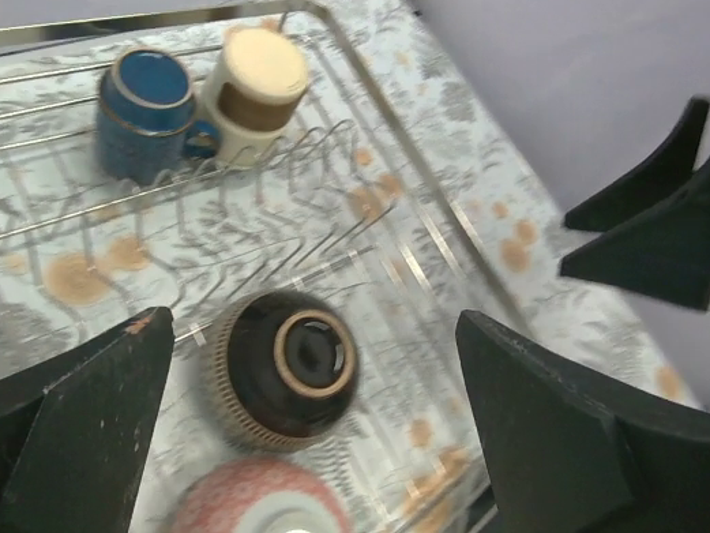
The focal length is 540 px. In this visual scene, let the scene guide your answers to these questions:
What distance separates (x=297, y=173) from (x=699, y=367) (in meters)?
0.544

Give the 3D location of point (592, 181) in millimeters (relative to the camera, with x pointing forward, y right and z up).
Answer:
(659, 285, 102)

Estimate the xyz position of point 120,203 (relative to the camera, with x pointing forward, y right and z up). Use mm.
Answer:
(394, -178, 48)

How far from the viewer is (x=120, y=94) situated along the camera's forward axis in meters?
0.312

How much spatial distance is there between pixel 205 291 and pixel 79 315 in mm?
90

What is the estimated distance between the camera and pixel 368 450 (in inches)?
16.49

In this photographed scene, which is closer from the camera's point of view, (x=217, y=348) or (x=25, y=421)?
(x=25, y=421)

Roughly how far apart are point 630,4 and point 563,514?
611mm

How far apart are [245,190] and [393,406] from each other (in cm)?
21.9

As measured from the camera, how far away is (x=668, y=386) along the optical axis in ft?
2.065

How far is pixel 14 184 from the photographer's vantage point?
36.1cm

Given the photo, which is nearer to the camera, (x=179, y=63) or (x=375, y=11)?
(x=179, y=63)

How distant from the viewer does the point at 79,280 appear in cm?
35.9

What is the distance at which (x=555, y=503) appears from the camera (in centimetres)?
9.3

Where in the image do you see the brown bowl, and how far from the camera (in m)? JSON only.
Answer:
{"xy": [286, 368], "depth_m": 0.317}

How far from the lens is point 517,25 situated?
25.23 inches

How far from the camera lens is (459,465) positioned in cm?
45.4

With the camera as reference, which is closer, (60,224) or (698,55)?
(60,224)
